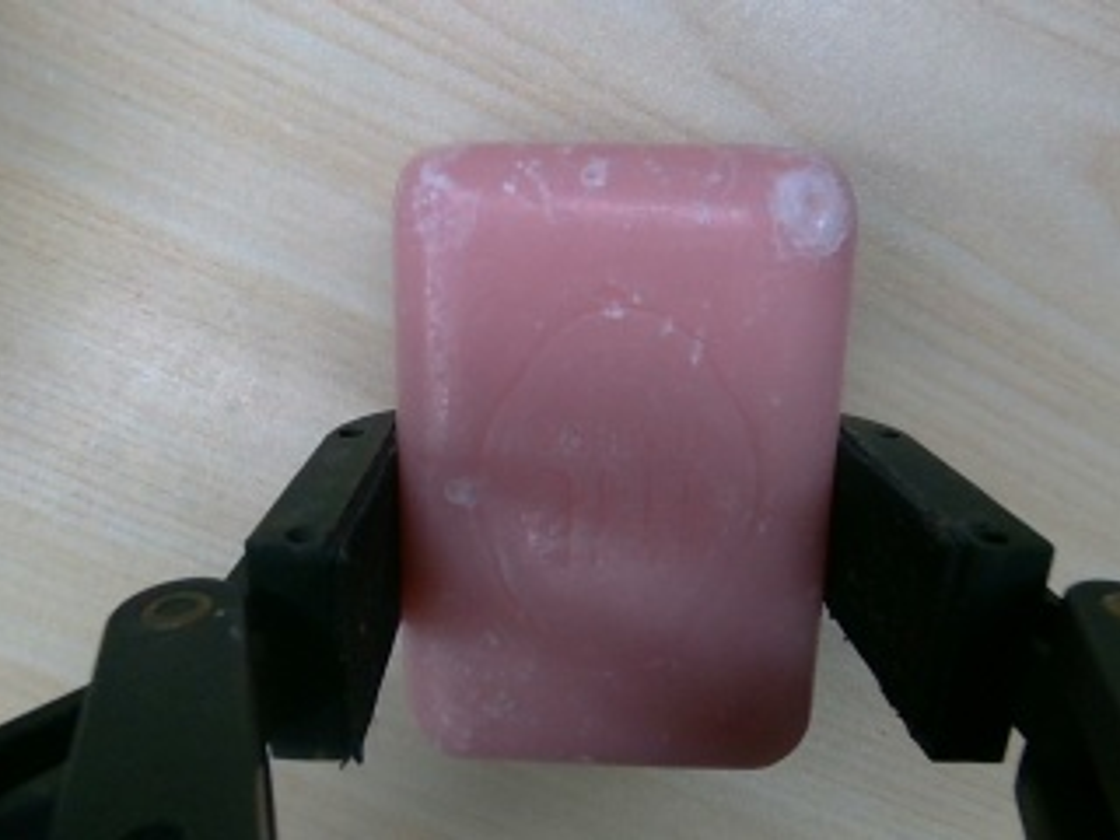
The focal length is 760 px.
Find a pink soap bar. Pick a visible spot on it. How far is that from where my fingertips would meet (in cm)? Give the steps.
Where the fingertips would meet: pixel (604, 463), depth: about 11.2 cm
Pink soap bar: pixel (624, 271), depth: about 7.7 cm
Ahead = object depth - fingertip depth = 7.7 - 11.2 = -3.5 cm
Right of the fingertips: about -0.1 cm
Down from the fingertips: about -2.2 cm
Straight-line distance = sqrt(ahead^2 + right^2 + down^2) = sqrt((-3.5)^2 + (-0.1)^2 + (-2.2)^2) = 4.1 cm
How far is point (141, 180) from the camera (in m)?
0.12
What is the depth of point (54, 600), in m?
0.13
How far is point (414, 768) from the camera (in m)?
0.14
